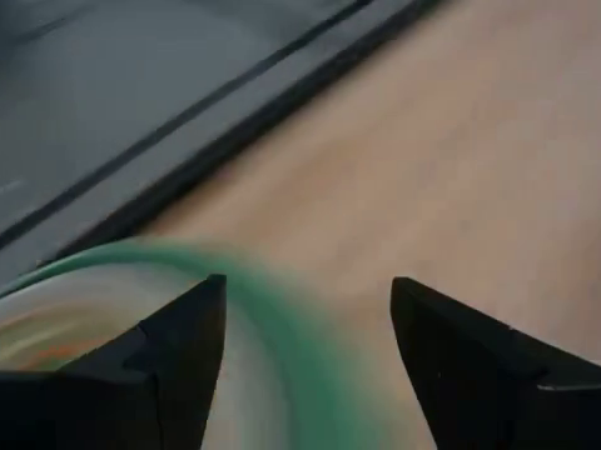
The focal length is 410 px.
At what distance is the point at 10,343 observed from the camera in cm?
21.0

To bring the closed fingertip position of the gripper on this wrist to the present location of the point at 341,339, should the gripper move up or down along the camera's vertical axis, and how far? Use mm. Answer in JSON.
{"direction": "down", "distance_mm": 50}

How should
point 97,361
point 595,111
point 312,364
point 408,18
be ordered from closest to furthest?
point 97,361
point 312,364
point 595,111
point 408,18

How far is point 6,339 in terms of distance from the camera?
21.1cm

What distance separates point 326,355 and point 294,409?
0.036 m

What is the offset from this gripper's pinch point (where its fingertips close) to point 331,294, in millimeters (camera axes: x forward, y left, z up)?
(158, -15, -25)

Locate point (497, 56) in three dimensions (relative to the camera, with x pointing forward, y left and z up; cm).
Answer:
(40.2, -19.1, 16.3)

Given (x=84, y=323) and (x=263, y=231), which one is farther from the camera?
(x=263, y=231)

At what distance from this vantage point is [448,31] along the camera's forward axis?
0.431 metres

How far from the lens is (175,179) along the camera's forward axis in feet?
1.019

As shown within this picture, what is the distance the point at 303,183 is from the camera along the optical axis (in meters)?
0.322

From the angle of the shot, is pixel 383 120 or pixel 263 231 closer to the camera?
pixel 263 231

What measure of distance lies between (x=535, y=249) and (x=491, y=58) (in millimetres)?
218

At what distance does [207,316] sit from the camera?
0.083 m

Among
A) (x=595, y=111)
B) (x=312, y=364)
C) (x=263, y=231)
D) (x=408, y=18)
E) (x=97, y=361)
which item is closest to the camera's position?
(x=97, y=361)

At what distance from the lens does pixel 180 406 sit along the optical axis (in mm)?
69

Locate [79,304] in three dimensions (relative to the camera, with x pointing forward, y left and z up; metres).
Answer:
(0.220, 0.124, -0.045)

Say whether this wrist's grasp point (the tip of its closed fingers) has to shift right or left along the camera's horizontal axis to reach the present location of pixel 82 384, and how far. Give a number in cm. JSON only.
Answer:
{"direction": "left", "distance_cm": 2.6}

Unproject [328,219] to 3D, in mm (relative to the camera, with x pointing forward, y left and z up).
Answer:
(301, -20, 4)

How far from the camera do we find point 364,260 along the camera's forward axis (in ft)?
0.920

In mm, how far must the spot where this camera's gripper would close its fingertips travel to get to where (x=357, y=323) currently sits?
155

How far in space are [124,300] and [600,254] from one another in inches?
11.87

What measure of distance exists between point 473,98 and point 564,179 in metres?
0.106

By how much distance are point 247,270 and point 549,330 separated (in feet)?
0.626

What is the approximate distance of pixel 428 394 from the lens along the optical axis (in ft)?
0.288

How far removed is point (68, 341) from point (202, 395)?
0.168 metres
